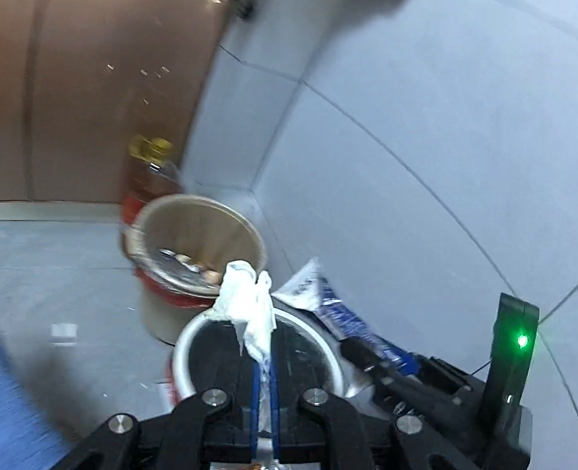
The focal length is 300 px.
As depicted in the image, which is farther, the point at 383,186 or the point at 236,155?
the point at 236,155

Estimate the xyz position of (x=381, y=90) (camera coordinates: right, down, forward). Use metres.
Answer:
(0.145, -0.224, 0.416)

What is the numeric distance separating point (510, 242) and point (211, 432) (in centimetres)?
32.8

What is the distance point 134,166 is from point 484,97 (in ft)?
2.381

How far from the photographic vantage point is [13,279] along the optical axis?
0.532 metres

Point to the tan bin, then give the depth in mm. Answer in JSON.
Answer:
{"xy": [196, 232], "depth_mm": 705}

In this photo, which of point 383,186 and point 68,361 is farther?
point 68,361

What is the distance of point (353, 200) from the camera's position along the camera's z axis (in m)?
0.467

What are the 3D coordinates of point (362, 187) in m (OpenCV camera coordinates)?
(0.113, -0.073, 0.452)

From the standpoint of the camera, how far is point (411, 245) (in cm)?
37.5

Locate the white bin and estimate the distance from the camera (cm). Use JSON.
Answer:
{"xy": [184, 350], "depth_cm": 36.4}

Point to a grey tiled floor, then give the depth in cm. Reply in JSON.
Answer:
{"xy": [60, 287], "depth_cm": 60.1}

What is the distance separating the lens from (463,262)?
0.309m

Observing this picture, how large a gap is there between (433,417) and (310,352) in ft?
1.135

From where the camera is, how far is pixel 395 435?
6.2cm

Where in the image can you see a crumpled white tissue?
[248, 306]

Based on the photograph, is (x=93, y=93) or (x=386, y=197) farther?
(x=93, y=93)

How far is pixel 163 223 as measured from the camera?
621 mm

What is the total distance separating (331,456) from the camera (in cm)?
5.6

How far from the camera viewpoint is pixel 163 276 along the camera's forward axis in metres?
0.466

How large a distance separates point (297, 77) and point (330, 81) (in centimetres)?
9.0
